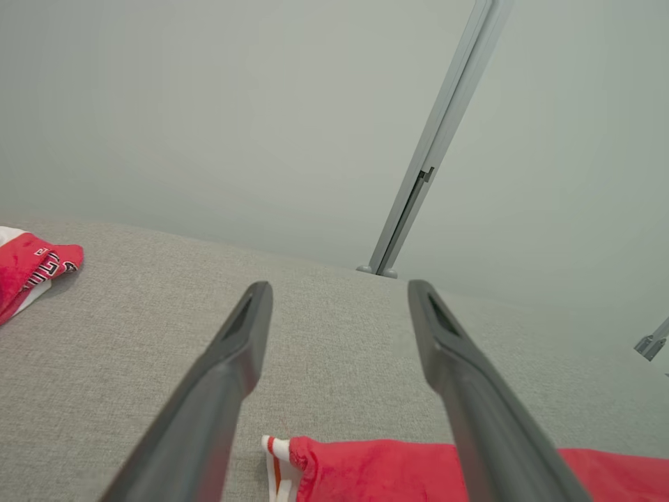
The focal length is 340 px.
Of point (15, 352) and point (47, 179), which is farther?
point (47, 179)

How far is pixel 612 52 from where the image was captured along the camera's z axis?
2.125ft

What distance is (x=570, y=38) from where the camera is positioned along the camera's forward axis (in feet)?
2.071

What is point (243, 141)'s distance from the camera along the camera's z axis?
65.1 centimetres

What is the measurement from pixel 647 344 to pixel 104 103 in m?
1.595

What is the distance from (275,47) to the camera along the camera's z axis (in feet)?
1.927

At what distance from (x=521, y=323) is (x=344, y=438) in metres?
0.384

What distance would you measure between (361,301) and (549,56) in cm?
62.5

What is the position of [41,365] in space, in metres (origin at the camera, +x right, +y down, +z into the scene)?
(-0.199, 0.078, 0.228)

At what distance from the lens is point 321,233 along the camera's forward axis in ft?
2.488

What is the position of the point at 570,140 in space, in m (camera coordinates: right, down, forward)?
(0.515, -0.242, 0.725)

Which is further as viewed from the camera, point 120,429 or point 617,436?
point 617,436

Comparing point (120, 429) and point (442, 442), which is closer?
point (120, 429)

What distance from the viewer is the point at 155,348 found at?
0.265 metres

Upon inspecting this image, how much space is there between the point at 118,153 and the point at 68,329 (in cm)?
48.3

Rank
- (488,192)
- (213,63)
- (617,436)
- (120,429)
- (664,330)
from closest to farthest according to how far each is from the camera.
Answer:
(120,429) → (617,436) → (213,63) → (488,192) → (664,330)

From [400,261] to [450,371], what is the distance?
773 mm

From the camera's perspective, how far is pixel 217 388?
69mm

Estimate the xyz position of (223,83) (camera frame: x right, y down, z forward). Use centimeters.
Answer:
(-19.1, -28.9, 60.3)

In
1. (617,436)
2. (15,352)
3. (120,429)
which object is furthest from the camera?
(617,436)

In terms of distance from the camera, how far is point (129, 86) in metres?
0.588

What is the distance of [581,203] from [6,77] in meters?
1.173

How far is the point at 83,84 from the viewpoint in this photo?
579 millimetres
